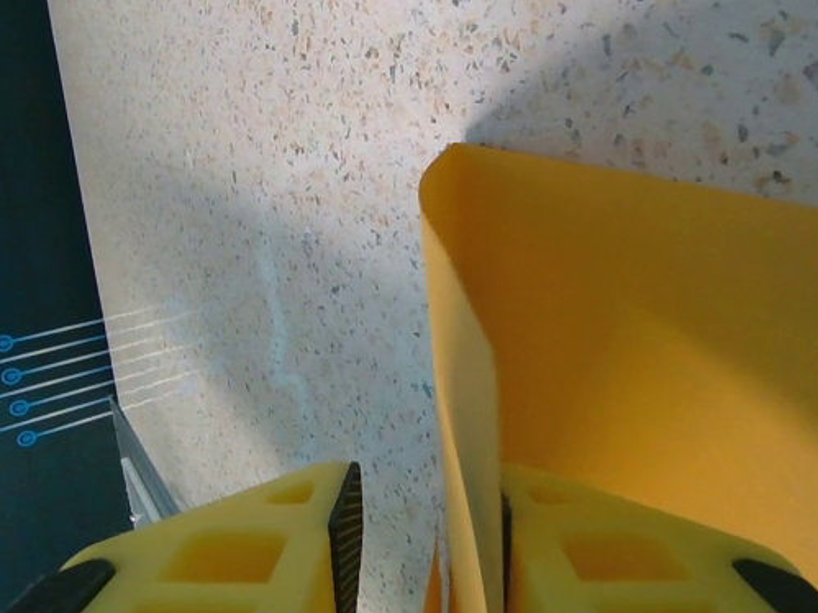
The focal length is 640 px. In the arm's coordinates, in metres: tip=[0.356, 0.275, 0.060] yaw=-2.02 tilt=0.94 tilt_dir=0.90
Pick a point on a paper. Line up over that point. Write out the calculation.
Paper: pixel (671, 377)
Spot straight below the gripper: (628, 391)
Offset right in the image ≈ 0.008 m
Offset up in the image ≈ 0.006 m
Image right, in the arm's axes = (cos(yaw), sin(yaw)) = (cos(-2.02), sin(-2.02)) = (-0.434, -0.901)
Image up, in the arm's axes = (-sin(yaw), cos(yaw)) = (0.901, -0.434)
Move = offset right × image right + offset up × image up = 0.008 × (-0.434, -0.901) + 0.006 × (0.901, -0.434) = (0.002, -0.010) m
Goal = tip + move = (0.356, 0.275) + (0.002, -0.010) = (0.358, 0.265) m
Length of the move = √(0.002² + (-0.010)²) = 0.010 m
Lined up already (within 0.02 m)? 0.010 < 0.02, so yes
